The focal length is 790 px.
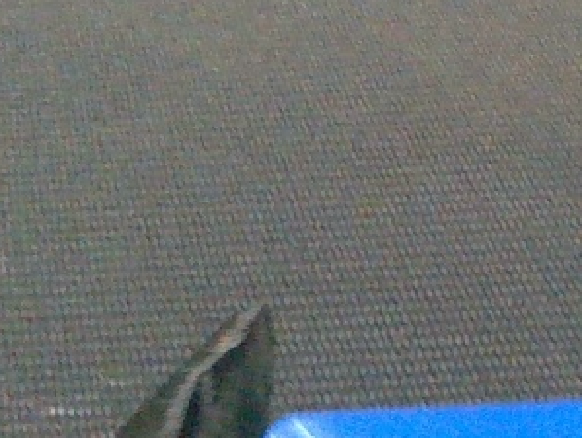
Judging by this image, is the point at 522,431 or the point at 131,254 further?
the point at 131,254

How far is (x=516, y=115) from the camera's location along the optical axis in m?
0.168

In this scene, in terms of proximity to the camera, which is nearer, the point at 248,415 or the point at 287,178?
the point at 248,415

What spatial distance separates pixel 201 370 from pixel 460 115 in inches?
4.15

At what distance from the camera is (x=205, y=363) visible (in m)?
0.084

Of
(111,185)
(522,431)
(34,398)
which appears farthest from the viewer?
(111,185)

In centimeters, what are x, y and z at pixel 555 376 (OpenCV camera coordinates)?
(4.6, 2.8, 13.5)

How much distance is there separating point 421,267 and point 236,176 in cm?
4.5

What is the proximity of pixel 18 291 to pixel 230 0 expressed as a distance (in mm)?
87

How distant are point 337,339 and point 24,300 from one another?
0.198ft

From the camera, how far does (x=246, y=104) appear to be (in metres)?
0.182

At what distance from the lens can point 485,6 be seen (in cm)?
18.9

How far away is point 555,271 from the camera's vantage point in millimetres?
146

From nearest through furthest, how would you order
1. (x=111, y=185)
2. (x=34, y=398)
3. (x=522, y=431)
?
(x=522, y=431)
(x=34, y=398)
(x=111, y=185)

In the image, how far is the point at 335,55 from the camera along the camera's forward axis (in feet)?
0.612

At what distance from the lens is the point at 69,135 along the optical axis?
0.183m

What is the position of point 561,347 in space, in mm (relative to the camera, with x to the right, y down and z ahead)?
(48, 23, 138)

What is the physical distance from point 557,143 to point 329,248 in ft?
0.177

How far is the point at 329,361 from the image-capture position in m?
0.144

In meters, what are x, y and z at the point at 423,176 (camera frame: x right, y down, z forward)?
(0.028, -0.009, 0.163)

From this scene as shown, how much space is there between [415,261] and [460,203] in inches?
0.65

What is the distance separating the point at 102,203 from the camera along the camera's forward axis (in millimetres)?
171

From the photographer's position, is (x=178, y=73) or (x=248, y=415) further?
(x=178, y=73)
